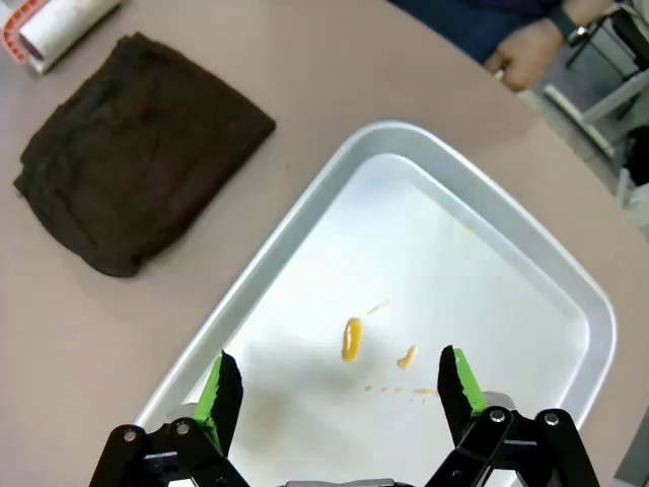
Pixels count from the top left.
What's the camera depth reading for the cloth at (143, 152)? (in cm) 24.1cm
I'd like the distance from the camera to the tray at (305, 213). (in cm) 24.0cm
In terms of depth, which comes first from the camera: pixel (560, 456) or pixel (135, 254)? pixel (560, 456)
From where this photo was taken, how far away is pixel (515, 322)? (in cm) 26.9cm
Order pixel (321, 33) and pixel (285, 285) by distance to the camera: which is closest? pixel (285, 285)
is the camera less than 46cm away from pixel (114, 302)
Reply YES or NO. YES
